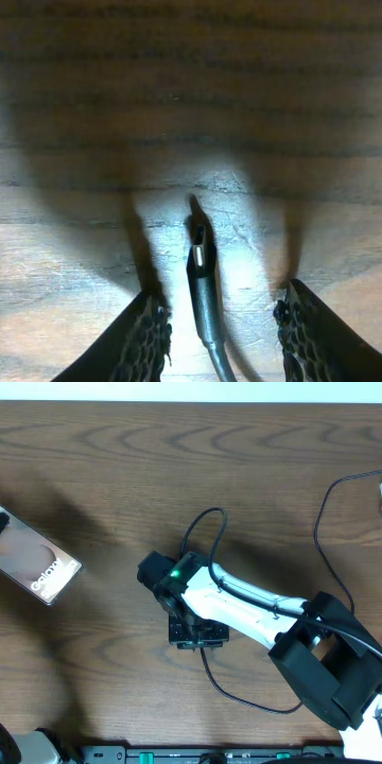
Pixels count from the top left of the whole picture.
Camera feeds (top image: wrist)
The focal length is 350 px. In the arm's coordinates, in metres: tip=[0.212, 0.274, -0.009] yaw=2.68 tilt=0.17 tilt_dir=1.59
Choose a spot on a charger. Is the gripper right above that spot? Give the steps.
Charger: pixel (202, 269)
Where the gripper would land: (209, 312)
Error right in the image ≈ -0.003 m
Error up in the image ≈ 0.017 m
Image right, in the arm's axes = (cos(yaw), sin(yaw)) = (cos(2.68), sin(2.68)) = (-0.895, 0.445)
Image up, in the arm's axes = (-sin(yaw), cos(yaw)) = (-0.445, -0.895)
Move = error right × image right + error up × image up = -0.003 × (-0.895, 0.445) + 0.017 × (-0.445, -0.895) = (-0.005, -0.017) m
Target = tip + move = (0.212, 0.274) + (-0.005, -0.017) = (0.207, 0.257) m
Distance to move = √((-0.005)² + (-0.017)²) = 0.018 m
Lined up (within 0.02 m)? 0.018 < 0.02, so yes
